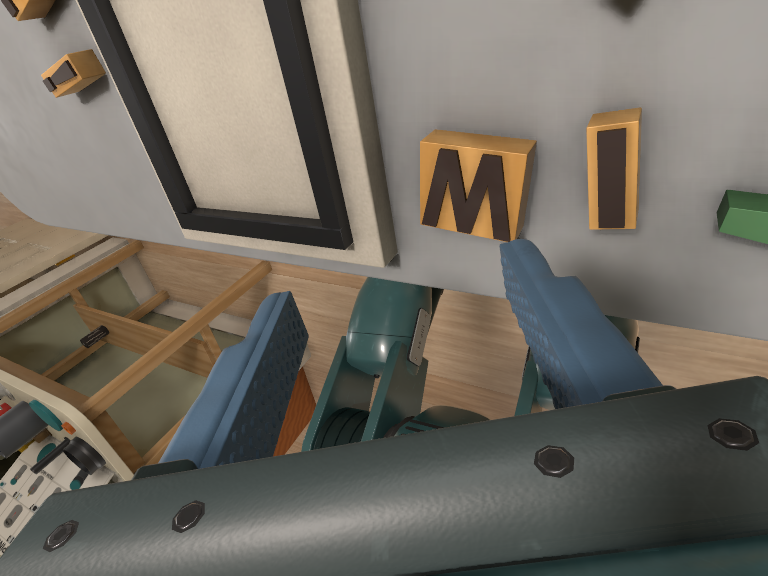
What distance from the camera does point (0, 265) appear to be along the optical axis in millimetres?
2069

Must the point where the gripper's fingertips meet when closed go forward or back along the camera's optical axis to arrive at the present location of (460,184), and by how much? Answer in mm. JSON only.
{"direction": "forward", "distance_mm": 81}

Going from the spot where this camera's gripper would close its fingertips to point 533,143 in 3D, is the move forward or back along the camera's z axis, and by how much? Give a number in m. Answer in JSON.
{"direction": "forward", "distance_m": 0.070}

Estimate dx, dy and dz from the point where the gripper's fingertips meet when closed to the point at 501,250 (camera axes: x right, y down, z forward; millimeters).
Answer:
(32, -13, -12)

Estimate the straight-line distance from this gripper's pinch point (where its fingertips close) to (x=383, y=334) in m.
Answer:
0.446

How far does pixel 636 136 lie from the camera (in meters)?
0.186

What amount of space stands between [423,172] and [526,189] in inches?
2.18

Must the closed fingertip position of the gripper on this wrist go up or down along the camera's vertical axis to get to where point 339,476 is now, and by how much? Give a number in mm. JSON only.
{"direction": "down", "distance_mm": 25}

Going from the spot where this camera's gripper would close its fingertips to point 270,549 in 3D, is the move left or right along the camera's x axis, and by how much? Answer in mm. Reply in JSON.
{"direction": "left", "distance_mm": 19}

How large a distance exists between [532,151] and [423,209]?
66mm

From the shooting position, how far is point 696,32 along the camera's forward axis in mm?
175

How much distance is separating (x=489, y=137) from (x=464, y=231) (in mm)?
51

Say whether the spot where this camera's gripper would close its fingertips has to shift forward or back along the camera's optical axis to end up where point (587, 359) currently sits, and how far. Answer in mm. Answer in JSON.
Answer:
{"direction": "back", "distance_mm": 66}

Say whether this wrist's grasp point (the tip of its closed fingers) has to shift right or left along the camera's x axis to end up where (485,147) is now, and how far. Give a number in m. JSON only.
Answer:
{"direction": "right", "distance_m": 0.046}

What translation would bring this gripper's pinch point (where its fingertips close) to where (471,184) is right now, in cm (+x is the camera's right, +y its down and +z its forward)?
(4.1, -5.6, 8.1)

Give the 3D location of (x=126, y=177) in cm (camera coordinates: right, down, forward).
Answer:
(-24.1, -10.3, 41.5)

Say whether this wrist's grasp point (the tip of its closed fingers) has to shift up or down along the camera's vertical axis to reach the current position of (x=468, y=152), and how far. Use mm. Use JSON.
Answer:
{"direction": "up", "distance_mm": 70}

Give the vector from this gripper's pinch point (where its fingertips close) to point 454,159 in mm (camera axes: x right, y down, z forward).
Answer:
(31, -67, 75)

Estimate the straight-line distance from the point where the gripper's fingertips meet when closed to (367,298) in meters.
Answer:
0.477

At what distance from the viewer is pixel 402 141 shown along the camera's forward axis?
0.261 metres
